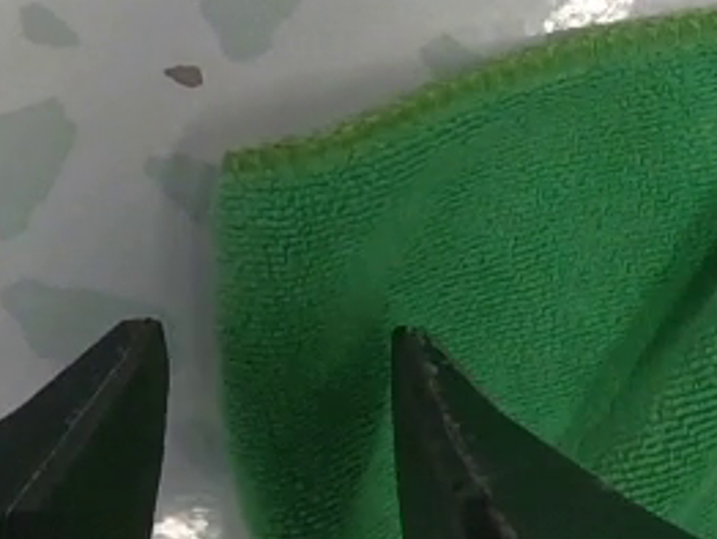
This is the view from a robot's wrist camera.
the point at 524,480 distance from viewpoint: 9.3 centimetres
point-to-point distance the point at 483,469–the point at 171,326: 7.6 centimetres
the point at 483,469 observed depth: 9.5 centimetres
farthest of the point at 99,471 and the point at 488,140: the point at 488,140
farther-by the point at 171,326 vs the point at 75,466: 6.5 centimetres
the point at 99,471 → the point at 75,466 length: 0.9 centimetres
